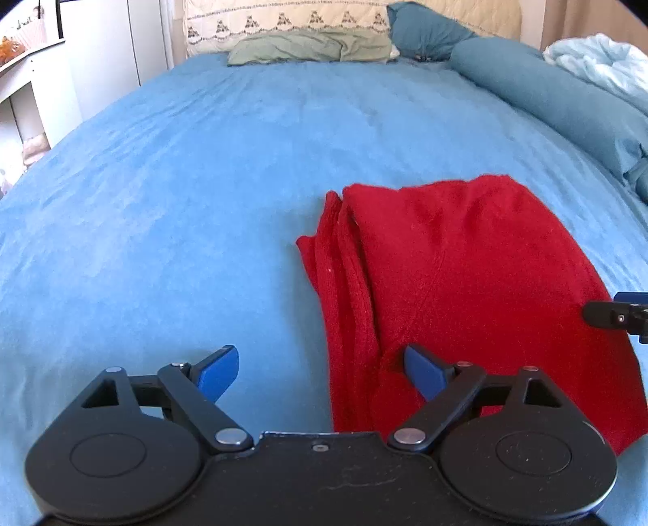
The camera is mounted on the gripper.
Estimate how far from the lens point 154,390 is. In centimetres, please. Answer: It's roughly 8.5 centimeters from the lens.
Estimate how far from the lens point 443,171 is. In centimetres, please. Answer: It's roughly 30.4 centimeters from the lens.
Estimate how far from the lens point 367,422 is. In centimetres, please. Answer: It's roughly 12.8 centimeters from the lens.
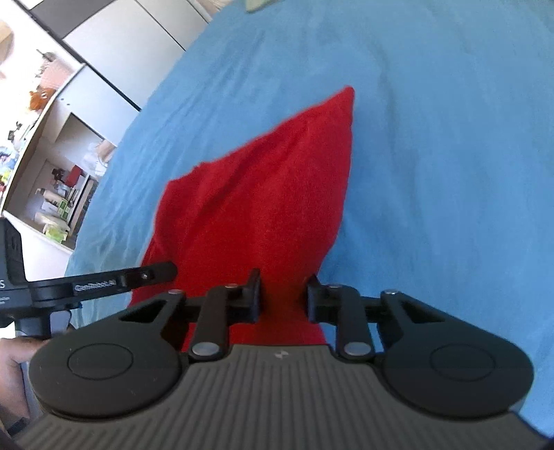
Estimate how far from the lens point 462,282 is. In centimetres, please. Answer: It's roughly 14.6 centimeters from the lens.
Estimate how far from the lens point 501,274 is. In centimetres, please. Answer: It's roughly 13.1 centimeters from the lens.
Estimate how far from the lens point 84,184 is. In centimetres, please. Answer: It's roughly 84.8 centimeters from the lens.
